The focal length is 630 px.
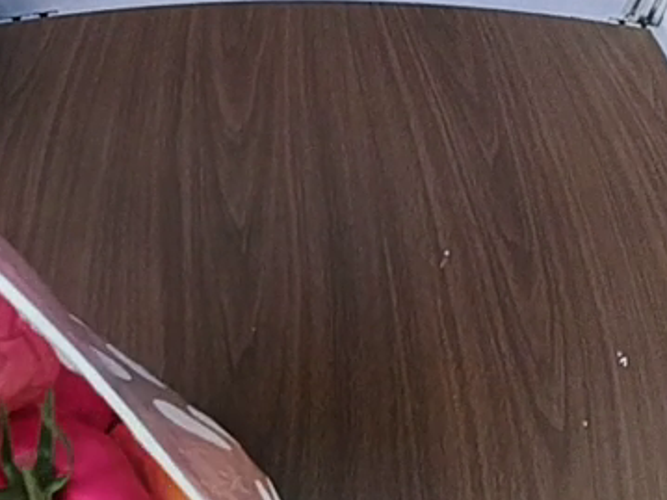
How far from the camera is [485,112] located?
1.622ft

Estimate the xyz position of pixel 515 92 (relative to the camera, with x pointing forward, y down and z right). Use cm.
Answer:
(51.2, -13.4, 15.6)

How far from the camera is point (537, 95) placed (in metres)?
0.514

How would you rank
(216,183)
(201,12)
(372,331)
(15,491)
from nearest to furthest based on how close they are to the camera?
(15,491)
(372,331)
(216,183)
(201,12)

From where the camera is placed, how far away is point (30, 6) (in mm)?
584

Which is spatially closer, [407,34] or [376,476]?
[376,476]

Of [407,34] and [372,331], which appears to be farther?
[407,34]

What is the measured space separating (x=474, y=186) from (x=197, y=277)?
0.682 feet

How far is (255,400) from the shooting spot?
35.4 cm

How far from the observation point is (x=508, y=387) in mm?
372

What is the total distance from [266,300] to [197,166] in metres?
0.117

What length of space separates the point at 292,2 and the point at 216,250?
274mm

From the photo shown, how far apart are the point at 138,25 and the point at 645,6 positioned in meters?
0.543

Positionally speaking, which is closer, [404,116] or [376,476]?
[376,476]

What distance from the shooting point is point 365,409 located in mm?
357

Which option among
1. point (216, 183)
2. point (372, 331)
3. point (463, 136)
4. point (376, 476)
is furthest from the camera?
point (463, 136)

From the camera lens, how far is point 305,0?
1.818ft

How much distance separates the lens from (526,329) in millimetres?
395

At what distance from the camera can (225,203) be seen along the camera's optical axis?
42.5 centimetres

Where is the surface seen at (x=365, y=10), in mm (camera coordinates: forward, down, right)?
(551, -219, 33)

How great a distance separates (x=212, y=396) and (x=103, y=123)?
9.29 inches

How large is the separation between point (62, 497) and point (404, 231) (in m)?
0.315

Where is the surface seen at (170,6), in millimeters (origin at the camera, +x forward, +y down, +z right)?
(537, -226, -144)
